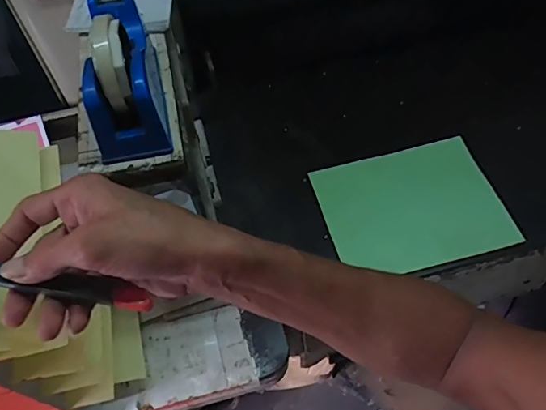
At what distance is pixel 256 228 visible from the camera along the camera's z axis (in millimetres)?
753

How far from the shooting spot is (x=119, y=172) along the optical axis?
0.446 m

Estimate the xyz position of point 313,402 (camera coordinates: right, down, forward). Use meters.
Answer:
(0.127, 0.619, 1.433)

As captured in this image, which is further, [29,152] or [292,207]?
[292,207]

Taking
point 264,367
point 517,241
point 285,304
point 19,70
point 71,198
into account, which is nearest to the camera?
point 71,198

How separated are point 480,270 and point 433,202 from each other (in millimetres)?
130

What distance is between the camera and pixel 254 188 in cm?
78.5

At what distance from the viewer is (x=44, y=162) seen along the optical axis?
440mm

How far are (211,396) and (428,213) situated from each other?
1.464 ft

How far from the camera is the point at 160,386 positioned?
2.025ft

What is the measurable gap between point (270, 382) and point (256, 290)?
376mm

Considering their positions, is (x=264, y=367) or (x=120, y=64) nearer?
(x=120, y=64)

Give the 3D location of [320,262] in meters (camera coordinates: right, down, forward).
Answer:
(0.034, 0.041, 0.323)

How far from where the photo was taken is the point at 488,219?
754mm

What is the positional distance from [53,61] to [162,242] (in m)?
0.579

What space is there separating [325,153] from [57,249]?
0.630m

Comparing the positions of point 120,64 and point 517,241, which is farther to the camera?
point 517,241

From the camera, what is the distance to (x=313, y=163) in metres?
0.833

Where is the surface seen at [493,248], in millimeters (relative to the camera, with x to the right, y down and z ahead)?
(356, 70, 748)

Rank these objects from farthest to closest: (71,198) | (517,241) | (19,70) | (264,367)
(19,70) → (517,241) → (264,367) → (71,198)

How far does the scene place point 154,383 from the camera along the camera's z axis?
2.028 ft

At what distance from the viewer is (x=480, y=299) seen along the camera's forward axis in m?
0.767

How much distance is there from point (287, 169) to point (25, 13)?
1.544ft
